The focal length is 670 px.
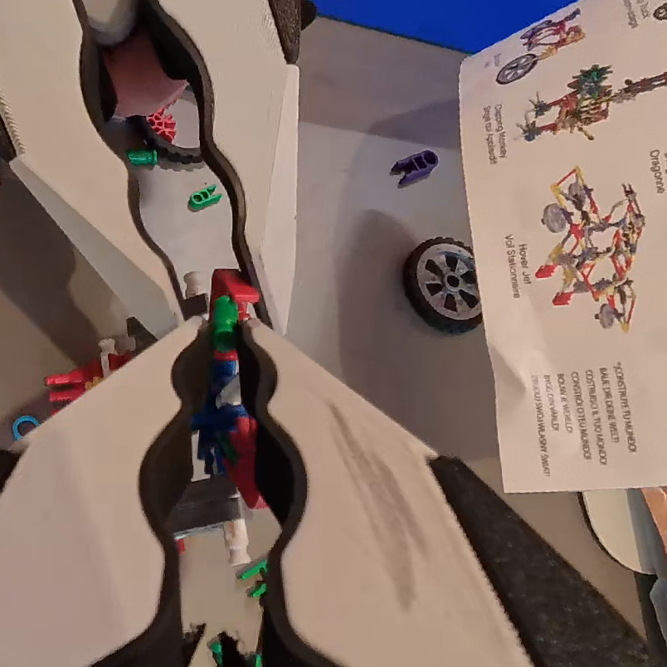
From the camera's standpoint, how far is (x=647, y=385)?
0.203m

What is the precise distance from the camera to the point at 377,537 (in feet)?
0.269

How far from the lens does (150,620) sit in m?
0.066

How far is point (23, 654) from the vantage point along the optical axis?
6.1 centimetres

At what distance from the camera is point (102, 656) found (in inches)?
2.42

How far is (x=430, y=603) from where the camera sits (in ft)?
0.243

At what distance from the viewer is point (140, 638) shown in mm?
64

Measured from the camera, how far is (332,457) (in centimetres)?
9.5

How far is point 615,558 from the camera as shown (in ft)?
1.017
